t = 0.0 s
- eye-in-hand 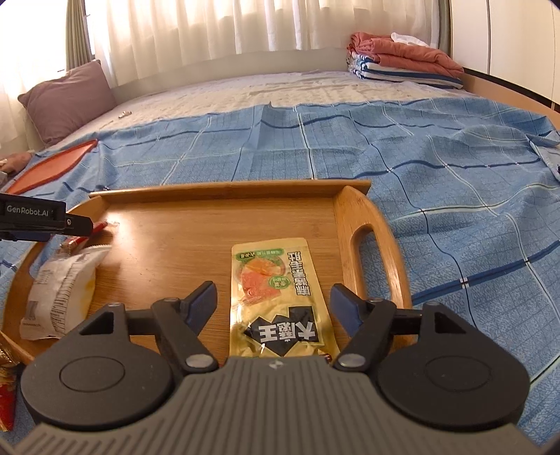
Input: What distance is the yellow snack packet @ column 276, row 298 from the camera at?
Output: 173 millimetres
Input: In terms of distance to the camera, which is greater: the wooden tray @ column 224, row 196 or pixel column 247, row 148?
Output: pixel column 247, row 148
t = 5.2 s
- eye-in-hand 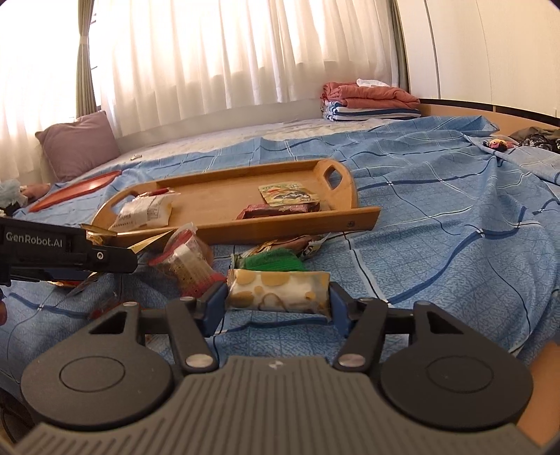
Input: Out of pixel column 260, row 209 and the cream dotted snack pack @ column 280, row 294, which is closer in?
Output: the cream dotted snack pack @ column 280, row 294
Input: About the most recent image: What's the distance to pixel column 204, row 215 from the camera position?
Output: 332 millimetres
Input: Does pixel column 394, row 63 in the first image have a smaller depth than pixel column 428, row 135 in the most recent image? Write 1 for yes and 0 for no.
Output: 0
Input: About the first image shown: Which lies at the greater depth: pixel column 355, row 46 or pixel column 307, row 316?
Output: pixel column 355, row 46
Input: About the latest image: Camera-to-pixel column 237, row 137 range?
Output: 1225 millimetres
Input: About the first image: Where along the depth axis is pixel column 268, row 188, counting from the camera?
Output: 281 millimetres
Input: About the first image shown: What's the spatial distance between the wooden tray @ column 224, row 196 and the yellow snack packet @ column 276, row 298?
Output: 152 millimetres
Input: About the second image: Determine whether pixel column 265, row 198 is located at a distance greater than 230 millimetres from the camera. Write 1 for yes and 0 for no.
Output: 1
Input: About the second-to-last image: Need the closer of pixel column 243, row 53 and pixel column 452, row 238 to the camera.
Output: pixel column 452, row 238
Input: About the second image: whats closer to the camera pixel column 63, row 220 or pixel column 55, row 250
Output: pixel column 55, row 250
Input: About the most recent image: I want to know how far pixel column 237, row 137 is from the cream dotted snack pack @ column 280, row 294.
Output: 1206 millimetres
